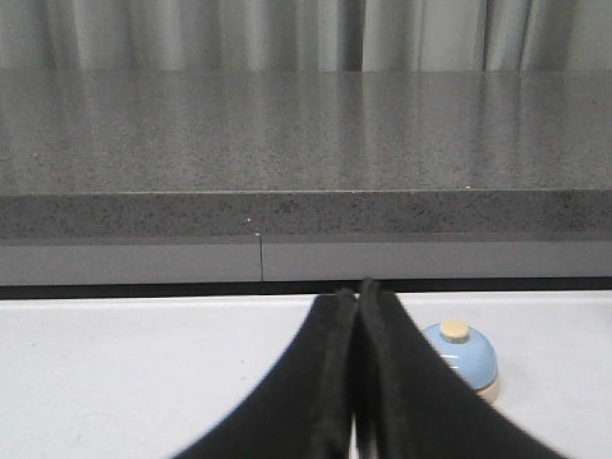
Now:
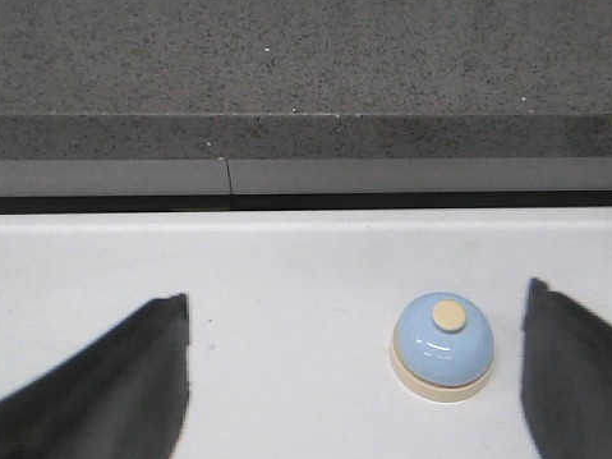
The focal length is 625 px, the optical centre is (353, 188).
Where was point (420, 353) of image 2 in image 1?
hidden
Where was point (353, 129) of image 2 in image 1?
[367, 205]
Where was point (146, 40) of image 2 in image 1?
[201, 159]
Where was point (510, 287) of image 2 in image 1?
[510, 338]
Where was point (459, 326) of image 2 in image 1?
[463, 335]
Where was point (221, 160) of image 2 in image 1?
[257, 237]
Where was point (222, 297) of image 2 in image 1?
[253, 345]
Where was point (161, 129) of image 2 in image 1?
[212, 206]
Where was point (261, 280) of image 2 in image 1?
[287, 335]
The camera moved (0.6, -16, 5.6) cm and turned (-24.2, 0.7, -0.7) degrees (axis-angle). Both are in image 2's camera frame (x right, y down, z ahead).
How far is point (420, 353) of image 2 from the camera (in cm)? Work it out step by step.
In image 1: hidden, so can't triangulate
Depth ≈ 36.2 cm
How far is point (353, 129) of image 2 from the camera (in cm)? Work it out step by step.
In image 1: (367, 205)
Lens distortion: small
Corrected for the turn = (367, 205) rotated by (24.2, -0.7, 0.7) degrees = (362, -73)
Shift in y = -73 − 129 = -202 px
Pixels from centre = -73 − 188 = -261 px
Depth = (focal length × move down − pixels from centre × move ahead) / shift = (625 × (-16) − (-261) × 5.6) / (-202) = (-10000 − (-1461.6)) / (-202) = -8538.4 / (-202) = 42.3 cm
